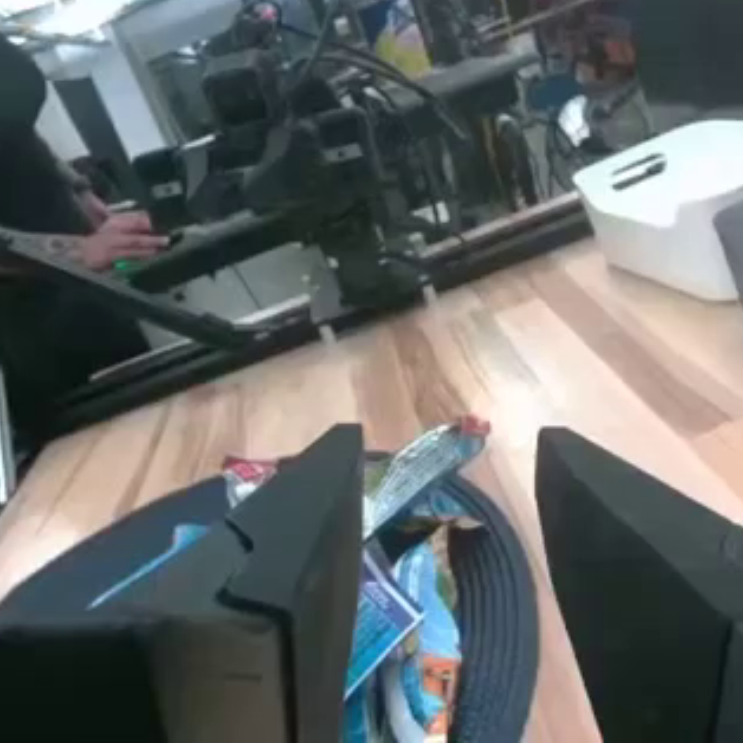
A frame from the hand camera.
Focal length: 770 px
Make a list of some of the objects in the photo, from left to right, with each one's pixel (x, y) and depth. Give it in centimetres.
snack wrapper: [429, 675], 29.8 cm
black round basket: [498, 606], 34.5 cm

